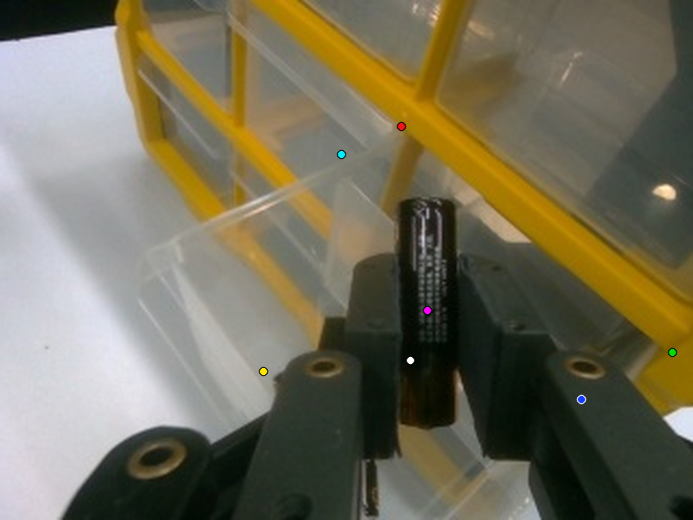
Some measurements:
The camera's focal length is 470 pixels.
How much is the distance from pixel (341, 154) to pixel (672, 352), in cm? 16.4 cm.
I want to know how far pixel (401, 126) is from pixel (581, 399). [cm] 14.0 cm.
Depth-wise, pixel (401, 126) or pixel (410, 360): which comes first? Pixel (410, 360).
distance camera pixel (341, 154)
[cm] 23.5 cm.
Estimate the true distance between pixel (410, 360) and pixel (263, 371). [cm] 24.8 cm.
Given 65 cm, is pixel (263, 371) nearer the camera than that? Yep.
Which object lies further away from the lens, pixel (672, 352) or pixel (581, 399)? Pixel (672, 352).
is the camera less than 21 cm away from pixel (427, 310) Yep.
